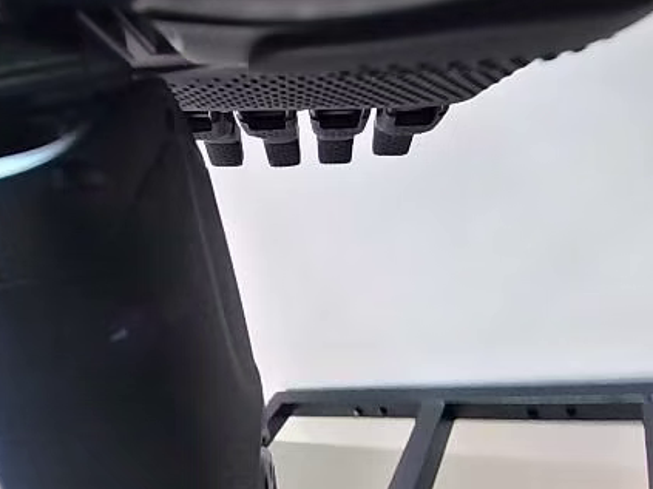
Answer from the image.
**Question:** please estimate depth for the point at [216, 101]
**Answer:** Estimated at 6.6 cm.

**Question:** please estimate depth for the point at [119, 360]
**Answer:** Estimated at 4.5 cm.

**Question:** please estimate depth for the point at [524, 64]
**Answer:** Estimated at 7.0 cm.

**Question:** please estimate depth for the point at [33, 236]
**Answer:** Estimated at 3.8 cm.

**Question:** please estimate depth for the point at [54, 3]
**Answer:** Estimated at 3.9 cm.

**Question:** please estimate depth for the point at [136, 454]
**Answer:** Estimated at 4.8 cm.

